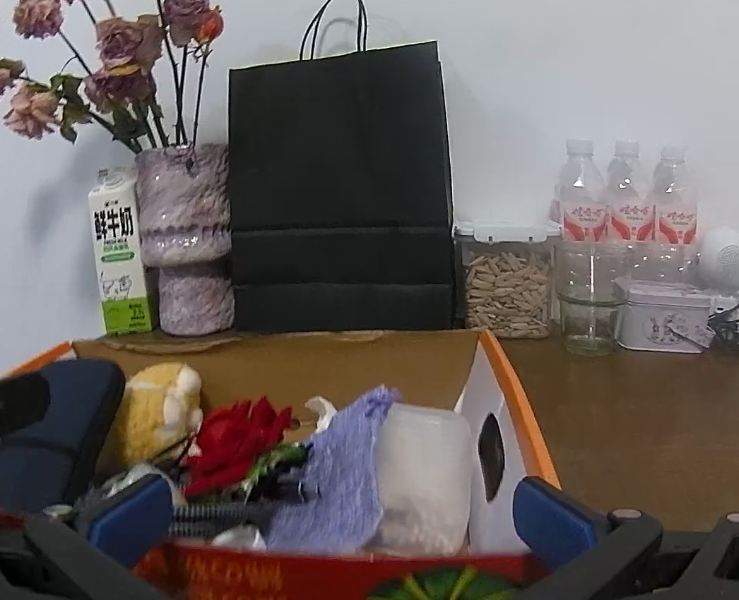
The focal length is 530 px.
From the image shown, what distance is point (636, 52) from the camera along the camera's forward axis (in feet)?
1.832

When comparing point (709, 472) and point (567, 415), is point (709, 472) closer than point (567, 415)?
Yes

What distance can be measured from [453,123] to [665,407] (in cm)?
42.3

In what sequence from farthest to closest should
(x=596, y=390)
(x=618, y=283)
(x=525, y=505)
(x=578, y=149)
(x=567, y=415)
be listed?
(x=578, y=149) > (x=618, y=283) > (x=596, y=390) > (x=567, y=415) > (x=525, y=505)

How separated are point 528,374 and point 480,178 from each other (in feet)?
0.922

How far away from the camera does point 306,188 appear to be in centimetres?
57.7

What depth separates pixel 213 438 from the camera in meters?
0.224

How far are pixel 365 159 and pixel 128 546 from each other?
506 mm

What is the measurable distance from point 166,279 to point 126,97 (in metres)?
0.239

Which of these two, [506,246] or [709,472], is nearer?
[709,472]

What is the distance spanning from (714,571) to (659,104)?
66.9 cm

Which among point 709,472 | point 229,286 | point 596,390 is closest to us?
point 709,472

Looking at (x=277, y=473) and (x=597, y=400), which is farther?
(x=597, y=400)

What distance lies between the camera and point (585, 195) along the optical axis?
1.915 feet

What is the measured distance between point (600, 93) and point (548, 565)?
630 mm

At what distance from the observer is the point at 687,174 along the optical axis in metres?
0.558

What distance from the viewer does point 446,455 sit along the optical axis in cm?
25.6

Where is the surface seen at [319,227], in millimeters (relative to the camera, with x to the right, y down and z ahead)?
(-55, -81, 582)

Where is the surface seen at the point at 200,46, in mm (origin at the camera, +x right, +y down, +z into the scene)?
(-162, -255, 457)

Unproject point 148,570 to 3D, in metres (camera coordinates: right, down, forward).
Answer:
(-0.073, 0.088, 0.146)

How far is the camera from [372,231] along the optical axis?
569 mm

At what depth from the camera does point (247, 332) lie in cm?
61.8

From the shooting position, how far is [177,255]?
61.0 centimetres
